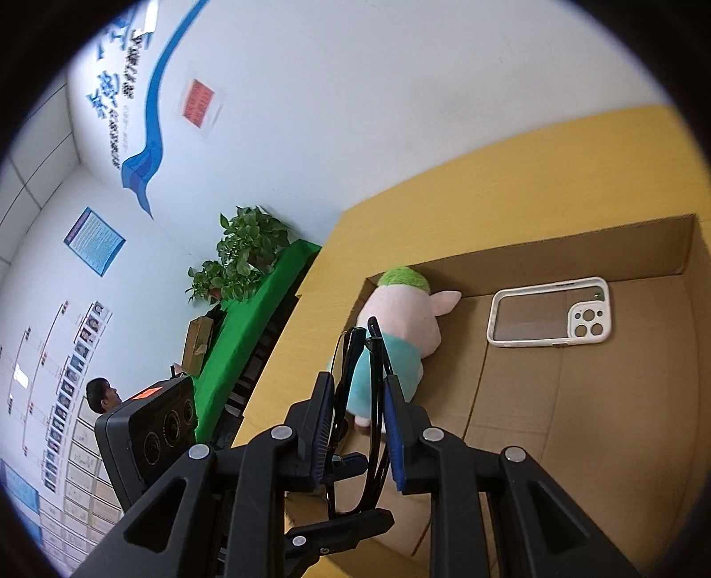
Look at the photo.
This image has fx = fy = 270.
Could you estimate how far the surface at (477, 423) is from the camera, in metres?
0.245 m
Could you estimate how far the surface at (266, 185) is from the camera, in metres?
1.003 m
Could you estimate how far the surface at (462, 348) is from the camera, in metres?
0.310 m
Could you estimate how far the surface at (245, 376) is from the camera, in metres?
1.074 m
